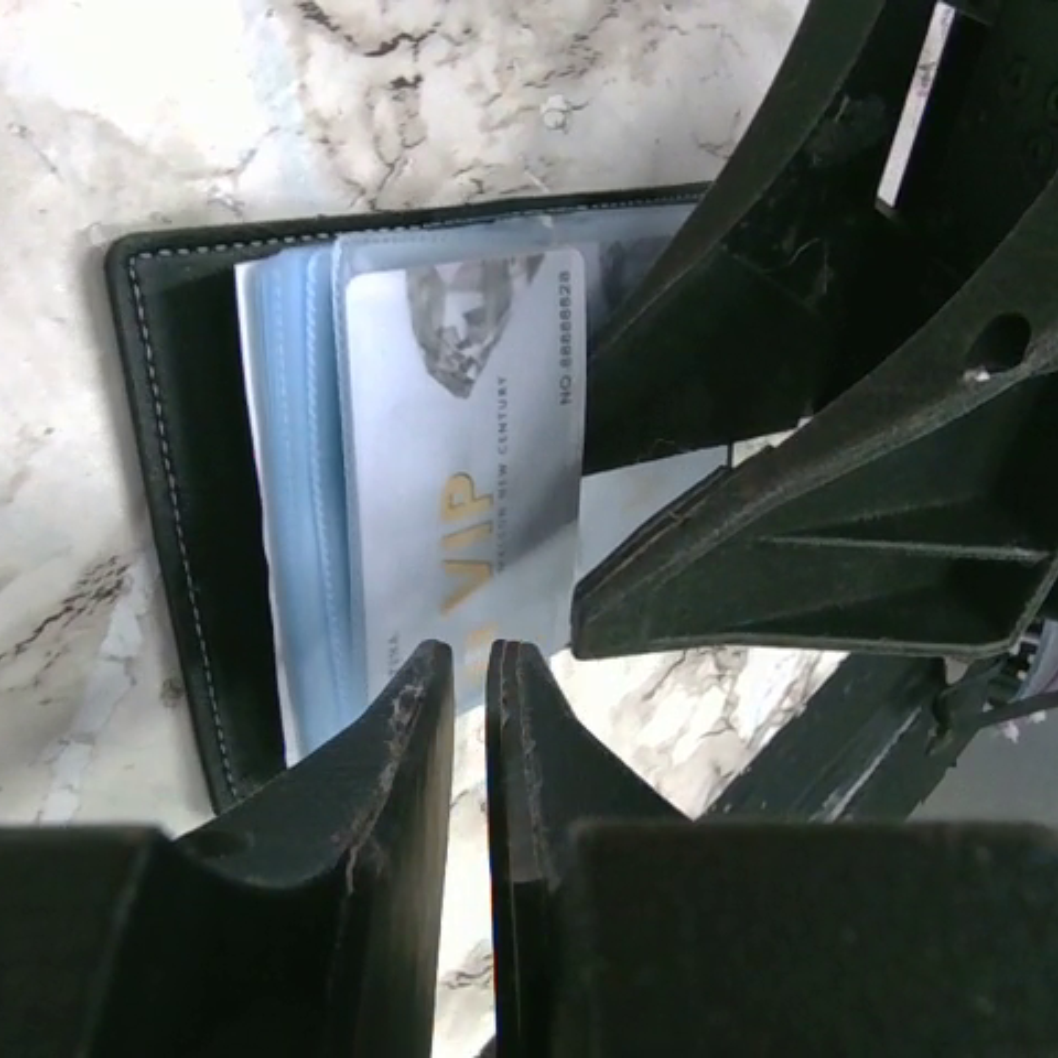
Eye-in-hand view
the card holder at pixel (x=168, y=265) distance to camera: 0.144 m
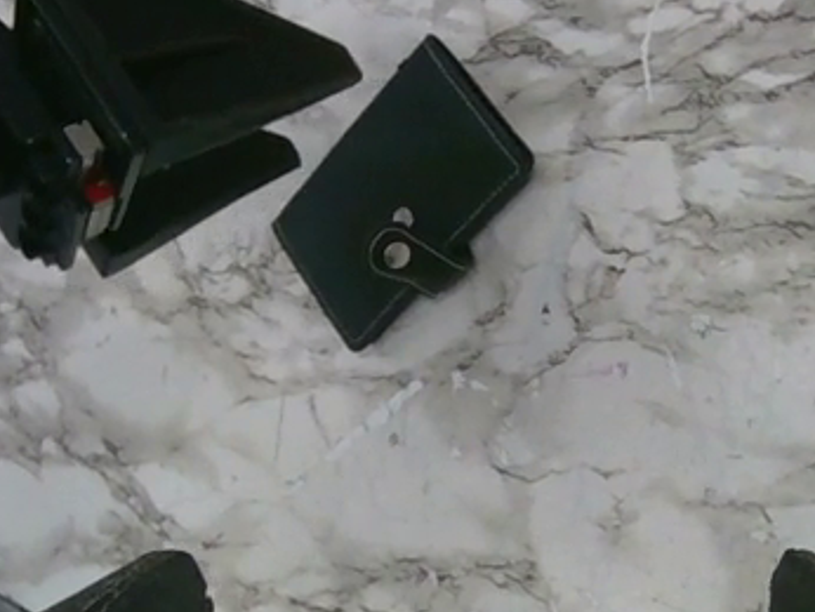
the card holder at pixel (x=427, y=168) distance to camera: 0.392 m
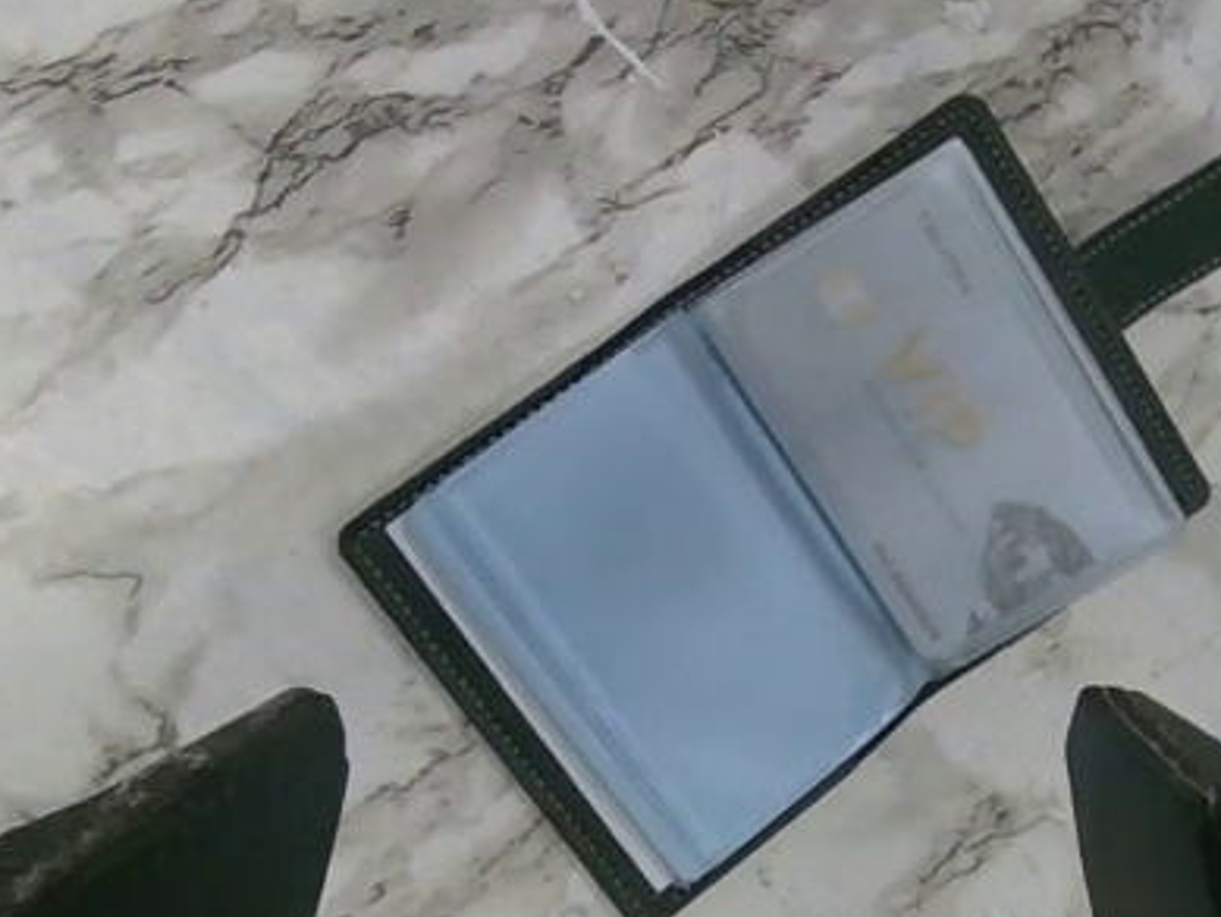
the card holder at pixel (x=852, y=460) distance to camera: 0.279 m
